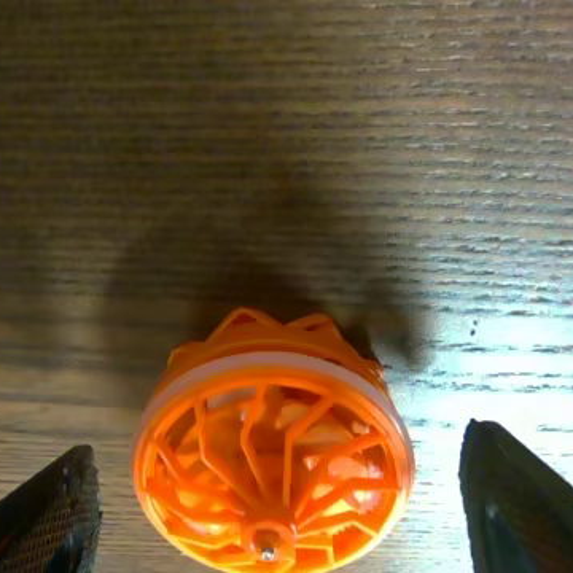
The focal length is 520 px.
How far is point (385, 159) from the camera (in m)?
0.094
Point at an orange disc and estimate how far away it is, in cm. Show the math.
Position in the image: (276, 463)
Opposite edges: (137, 440), (409, 440)
Apparent span = 409 - 137 = 272 px
Real span ~ 4.7 cm
Distance = focal length * real span / apparent span = 520 * 4.7 / 272 = 9.0 cm
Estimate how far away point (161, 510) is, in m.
0.093
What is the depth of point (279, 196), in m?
0.098
